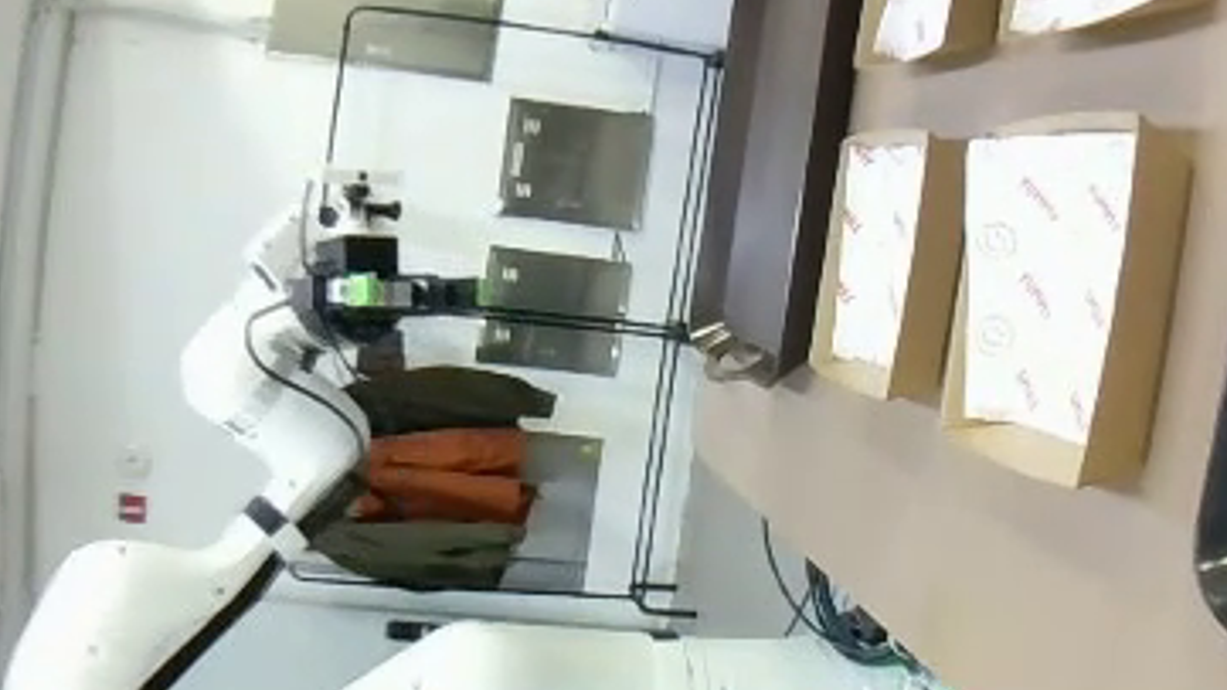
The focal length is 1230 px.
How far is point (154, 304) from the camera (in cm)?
411.4
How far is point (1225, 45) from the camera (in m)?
0.417
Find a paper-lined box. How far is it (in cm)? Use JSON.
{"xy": [902, 181], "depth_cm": 65.0}
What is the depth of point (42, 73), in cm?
365.6
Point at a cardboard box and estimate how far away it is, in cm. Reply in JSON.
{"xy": [922, 280], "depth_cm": 63.7}
